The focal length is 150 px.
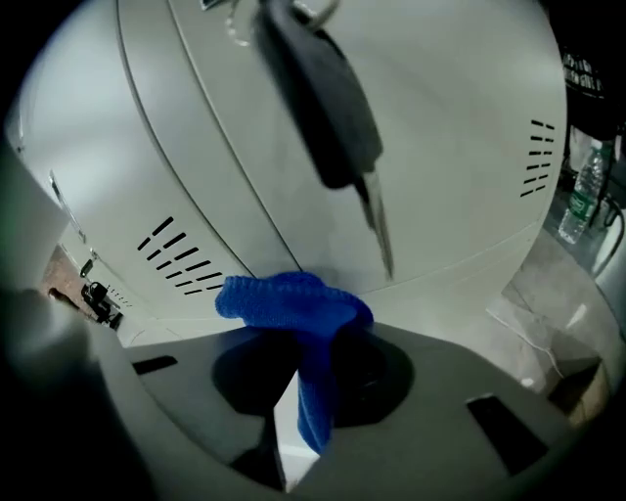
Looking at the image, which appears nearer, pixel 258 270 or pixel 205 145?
pixel 205 145

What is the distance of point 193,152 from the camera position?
4.3 centimetres

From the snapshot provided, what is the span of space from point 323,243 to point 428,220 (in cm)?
5.9

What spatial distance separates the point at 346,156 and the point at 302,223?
0.111ft

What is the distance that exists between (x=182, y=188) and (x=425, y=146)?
0.350ft

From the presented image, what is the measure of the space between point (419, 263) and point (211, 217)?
0.13m

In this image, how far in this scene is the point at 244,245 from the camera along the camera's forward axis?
7.4 centimetres

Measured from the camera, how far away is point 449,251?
85mm

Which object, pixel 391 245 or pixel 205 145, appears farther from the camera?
pixel 391 245

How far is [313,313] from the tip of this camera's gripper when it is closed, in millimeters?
35

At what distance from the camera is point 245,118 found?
0.127 feet

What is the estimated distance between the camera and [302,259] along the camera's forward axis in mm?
82

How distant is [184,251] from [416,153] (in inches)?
5.22

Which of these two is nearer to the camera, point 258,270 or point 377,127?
point 377,127

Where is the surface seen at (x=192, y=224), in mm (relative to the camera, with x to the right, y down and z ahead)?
(-64, -11, 64)

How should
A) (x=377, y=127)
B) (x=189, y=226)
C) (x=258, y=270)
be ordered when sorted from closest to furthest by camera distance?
(x=377, y=127) → (x=189, y=226) → (x=258, y=270)

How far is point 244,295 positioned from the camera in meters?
0.08

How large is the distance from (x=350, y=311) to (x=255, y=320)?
0.05 m

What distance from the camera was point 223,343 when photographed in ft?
0.17

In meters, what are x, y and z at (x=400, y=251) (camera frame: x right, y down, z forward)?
(0.051, 0.004, 0.083)

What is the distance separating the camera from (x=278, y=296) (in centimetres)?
7.8

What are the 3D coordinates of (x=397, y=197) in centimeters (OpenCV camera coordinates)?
(3.8, -2.2, 6.1)

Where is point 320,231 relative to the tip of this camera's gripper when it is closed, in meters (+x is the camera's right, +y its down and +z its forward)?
(0.009, -0.060, -0.036)

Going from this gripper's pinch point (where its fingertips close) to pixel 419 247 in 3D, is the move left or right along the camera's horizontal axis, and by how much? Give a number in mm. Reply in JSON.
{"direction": "right", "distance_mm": 71}

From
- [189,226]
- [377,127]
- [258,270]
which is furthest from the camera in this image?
[258,270]

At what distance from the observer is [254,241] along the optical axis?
0.238 feet
